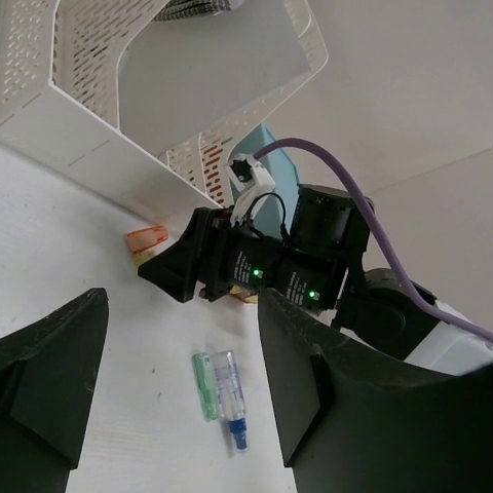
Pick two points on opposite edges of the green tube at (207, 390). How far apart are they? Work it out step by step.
Physical size ≈ 8.6 cm
Endpoints: (200, 354), (213, 420)
Apparent size = sqrt((213 - 200)^2 + (420 - 354)^2) = 67 px
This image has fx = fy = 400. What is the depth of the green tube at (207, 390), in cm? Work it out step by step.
Distance from the camera = focal length * physical size / apparent size = 400 * 8.6 / 67 = 51.3 cm
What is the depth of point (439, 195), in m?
0.918
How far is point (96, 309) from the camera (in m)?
0.131
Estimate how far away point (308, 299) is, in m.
0.377
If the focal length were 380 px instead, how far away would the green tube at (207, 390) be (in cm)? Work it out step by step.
Distance from the camera = focal length * physical size / apparent size = 380 * 8.6 / 67 = 48.8 cm
